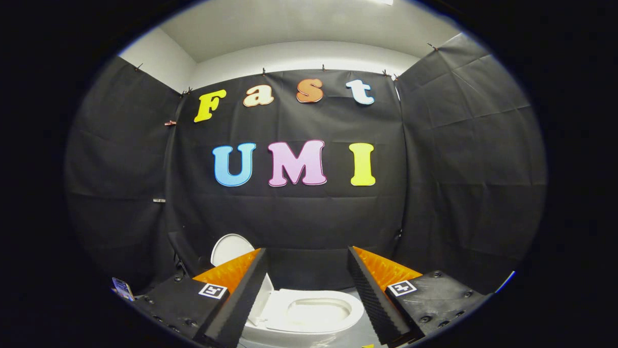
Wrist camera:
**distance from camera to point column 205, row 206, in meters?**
0.988 meters.

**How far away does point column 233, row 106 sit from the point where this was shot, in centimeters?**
105.9 centimeters.

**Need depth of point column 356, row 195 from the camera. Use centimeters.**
96.5 centimeters.

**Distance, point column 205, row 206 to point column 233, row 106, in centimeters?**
87.5 centimeters.

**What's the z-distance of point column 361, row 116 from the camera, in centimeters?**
100.7 centimeters.

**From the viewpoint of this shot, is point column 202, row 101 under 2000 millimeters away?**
Yes.

